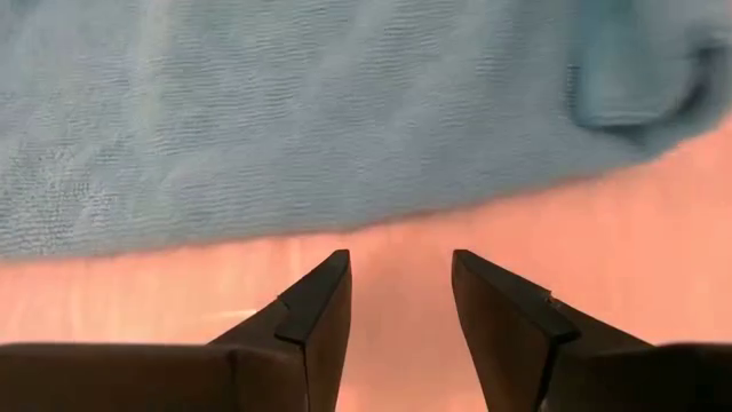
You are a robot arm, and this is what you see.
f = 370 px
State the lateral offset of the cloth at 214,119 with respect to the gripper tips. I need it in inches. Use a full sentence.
Centering the tool tip on the cloth at 214,119 calls for a sideways translation of 2.8 in left.

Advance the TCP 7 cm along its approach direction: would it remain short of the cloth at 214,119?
No.

